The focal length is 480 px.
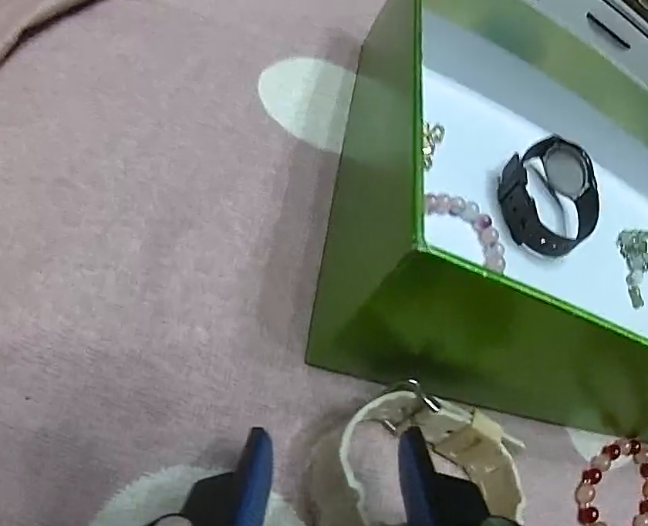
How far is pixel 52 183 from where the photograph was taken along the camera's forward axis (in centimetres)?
15.1

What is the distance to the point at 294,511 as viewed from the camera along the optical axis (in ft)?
0.41

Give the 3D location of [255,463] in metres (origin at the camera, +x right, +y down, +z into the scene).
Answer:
(-0.016, 0.047, 0.104)

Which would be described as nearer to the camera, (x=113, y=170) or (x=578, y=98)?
(x=113, y=170)

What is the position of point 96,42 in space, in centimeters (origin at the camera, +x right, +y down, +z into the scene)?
(-10.9, -11.0, 19.3)

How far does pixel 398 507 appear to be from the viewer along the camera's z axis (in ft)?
0.45

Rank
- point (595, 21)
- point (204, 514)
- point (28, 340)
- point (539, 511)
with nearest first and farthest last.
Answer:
point (204, 514)
point (28, 340)
point (539, 511)
point (595, 21)

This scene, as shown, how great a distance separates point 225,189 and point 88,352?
7.9 centimetres

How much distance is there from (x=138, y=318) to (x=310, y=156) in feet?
0.33

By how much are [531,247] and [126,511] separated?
0.668ft

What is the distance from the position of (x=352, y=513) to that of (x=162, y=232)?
109 mm

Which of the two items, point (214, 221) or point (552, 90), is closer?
point (214, 221)

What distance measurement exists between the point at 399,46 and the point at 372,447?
13.9cm

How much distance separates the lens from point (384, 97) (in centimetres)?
15.6

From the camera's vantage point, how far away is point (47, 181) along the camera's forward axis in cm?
15.1

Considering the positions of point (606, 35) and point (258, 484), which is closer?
point (258, 484)

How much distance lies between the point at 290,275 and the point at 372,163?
5.0cm

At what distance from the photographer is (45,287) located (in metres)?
0.13

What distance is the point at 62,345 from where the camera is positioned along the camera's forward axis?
0.415 ft

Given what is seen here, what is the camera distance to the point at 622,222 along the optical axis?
0.27m

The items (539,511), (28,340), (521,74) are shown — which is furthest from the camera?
(521,74)

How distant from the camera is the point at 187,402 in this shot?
13.2 cm

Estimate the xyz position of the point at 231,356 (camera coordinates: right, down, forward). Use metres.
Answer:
(-0.029, 0.029, 0.144)
